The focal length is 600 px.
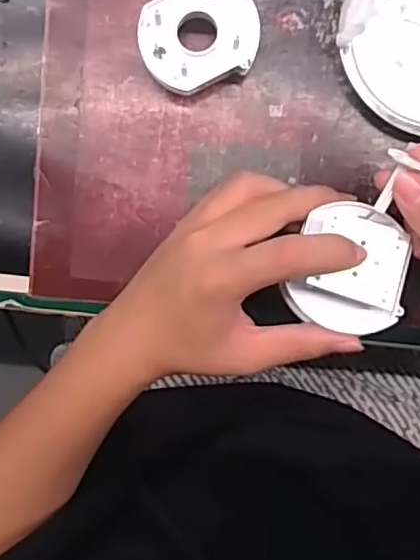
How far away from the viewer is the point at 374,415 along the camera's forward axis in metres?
0.575

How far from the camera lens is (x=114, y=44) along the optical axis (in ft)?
1.211

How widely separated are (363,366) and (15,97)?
0.393 metres

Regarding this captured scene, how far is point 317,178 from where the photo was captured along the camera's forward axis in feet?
1.252

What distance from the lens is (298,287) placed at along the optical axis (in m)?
0.326

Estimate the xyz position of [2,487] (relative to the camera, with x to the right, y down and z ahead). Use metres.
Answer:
(-0.127, 0.126, 0.372)

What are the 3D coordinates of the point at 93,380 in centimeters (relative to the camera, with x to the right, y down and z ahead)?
(-6.9, 5.9, 35.6)

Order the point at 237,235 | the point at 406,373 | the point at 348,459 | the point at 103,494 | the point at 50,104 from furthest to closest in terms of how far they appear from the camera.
the point at 406,373
the point at 348,459
the point at 103,494
the point at 50,104
the point at 237,235

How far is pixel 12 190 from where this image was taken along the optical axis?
380mm

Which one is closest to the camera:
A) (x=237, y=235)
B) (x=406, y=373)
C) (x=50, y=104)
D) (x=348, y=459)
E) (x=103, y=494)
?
(x=237, y=235)

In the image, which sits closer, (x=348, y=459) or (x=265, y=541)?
(x=265, y=541)

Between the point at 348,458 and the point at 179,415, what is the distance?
13.9 cm

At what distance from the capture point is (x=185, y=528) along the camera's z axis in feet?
1.336

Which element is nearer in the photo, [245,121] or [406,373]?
[245,121]

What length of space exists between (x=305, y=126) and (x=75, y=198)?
15.4 cm

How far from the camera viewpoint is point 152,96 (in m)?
0.374

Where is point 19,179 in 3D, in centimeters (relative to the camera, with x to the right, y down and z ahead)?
(-12.5, -6.6, 37.9)

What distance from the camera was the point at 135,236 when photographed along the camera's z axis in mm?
382

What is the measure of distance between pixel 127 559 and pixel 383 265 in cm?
23.3

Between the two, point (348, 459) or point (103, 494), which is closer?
point (103, 494)

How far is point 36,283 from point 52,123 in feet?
0.343

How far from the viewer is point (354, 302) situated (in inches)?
12.85

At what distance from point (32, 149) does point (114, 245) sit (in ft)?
0.271
